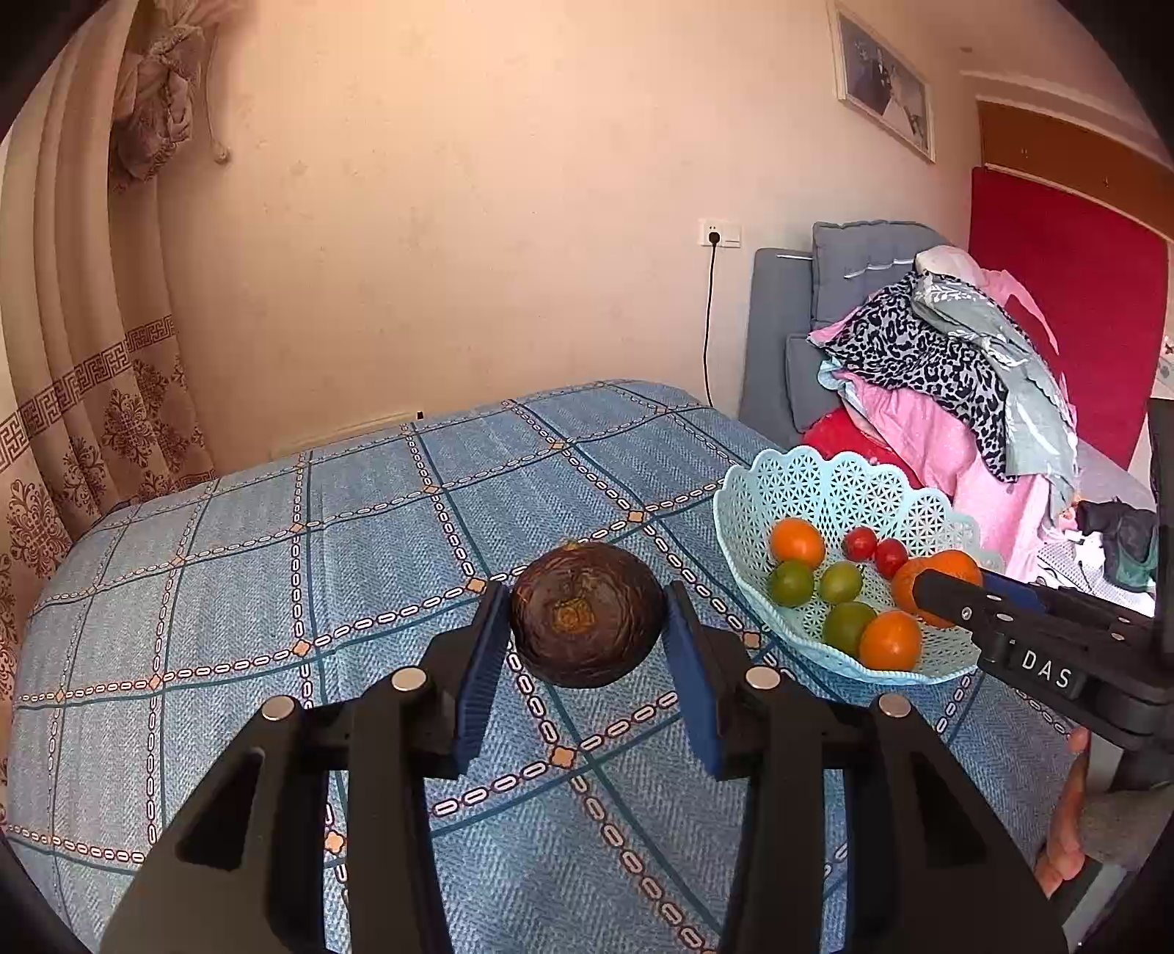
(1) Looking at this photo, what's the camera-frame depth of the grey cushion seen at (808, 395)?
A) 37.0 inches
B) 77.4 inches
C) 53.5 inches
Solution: C
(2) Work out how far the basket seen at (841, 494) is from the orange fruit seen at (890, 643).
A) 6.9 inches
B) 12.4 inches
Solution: A
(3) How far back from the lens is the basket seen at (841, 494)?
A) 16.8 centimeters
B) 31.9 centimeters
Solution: B
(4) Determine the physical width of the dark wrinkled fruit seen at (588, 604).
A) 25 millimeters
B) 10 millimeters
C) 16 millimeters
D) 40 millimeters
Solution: D
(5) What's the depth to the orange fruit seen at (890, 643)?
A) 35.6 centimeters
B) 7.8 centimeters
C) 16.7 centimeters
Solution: C
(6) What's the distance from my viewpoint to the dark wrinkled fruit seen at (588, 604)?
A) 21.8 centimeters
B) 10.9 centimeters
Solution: B
